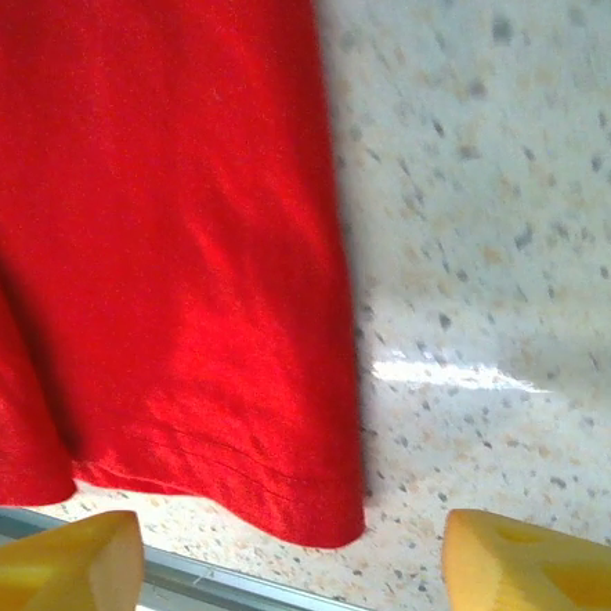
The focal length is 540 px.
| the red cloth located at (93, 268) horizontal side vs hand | left |
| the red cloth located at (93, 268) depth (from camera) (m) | 0.15 |
